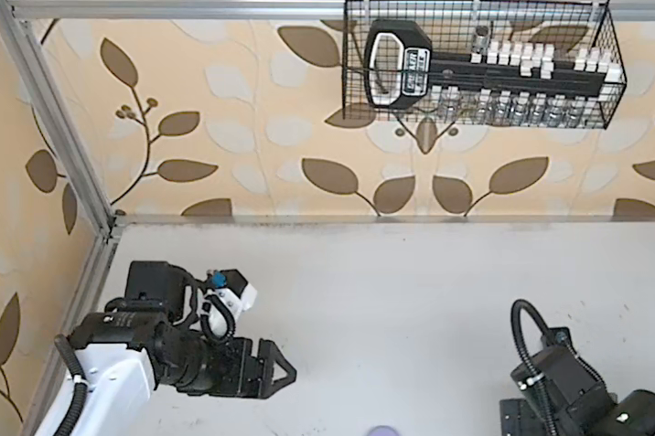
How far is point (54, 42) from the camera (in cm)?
100.1
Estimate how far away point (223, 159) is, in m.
1.162
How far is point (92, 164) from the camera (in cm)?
117.7
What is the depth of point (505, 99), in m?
0.886
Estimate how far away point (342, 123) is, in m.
1.105
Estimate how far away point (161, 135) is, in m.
1.128
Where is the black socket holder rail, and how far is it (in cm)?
(404, 68), 85.0 cm
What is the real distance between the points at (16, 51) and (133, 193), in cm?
31.3
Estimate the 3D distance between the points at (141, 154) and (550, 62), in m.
0.706
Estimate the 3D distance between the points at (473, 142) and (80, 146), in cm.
66.7
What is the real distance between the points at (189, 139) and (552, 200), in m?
0.647
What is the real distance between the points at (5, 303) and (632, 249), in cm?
102.6
